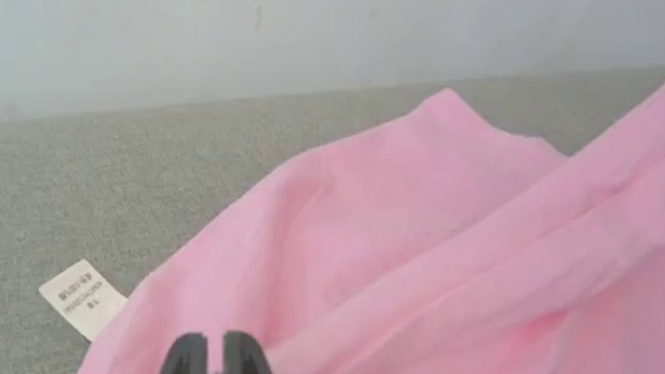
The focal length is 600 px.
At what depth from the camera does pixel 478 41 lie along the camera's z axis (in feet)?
2.061

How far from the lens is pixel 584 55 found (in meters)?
0.704

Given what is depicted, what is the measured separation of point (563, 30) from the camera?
0.667m

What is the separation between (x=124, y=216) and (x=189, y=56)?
271 mm

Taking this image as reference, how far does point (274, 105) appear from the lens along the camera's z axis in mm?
389

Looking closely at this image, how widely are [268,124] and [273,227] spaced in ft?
0.436

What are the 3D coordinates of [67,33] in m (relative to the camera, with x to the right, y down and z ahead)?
(-0.202, -0.118, 0.449)

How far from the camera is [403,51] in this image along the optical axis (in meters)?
0.599

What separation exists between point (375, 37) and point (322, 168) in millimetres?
310

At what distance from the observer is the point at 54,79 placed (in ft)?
1.528

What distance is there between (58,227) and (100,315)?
0.060 metres

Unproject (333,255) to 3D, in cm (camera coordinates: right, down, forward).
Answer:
(0.0, 2.8, 24.1)

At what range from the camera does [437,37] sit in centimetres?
60.5

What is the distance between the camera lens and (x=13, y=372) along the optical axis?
0.188m

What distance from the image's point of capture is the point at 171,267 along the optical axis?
218mm

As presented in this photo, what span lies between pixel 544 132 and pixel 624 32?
0.364m

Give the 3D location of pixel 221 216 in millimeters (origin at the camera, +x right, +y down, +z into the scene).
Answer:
(-47, 12, 248)
